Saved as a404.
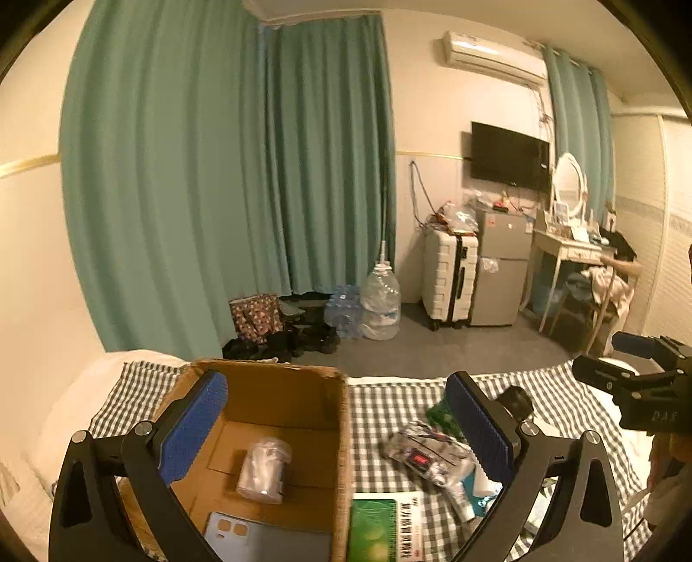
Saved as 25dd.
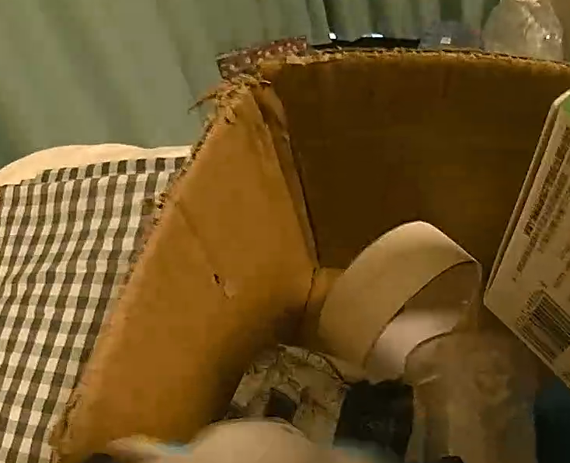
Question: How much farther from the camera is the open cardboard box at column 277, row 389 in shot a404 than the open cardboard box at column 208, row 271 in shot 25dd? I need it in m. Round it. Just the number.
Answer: 0.18

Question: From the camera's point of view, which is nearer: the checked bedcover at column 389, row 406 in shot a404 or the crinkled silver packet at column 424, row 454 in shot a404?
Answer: crinkled silver packet

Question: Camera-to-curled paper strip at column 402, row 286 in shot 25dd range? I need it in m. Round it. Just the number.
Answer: 0.18

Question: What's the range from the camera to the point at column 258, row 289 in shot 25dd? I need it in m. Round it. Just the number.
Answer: 0.21

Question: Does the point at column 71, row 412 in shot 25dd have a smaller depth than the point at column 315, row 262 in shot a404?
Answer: Yes.

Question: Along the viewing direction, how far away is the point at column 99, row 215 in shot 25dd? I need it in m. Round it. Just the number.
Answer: 0.37

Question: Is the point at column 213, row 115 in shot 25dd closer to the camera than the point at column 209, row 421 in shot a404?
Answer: No.

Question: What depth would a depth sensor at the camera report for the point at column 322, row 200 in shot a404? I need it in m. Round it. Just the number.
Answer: 1.91

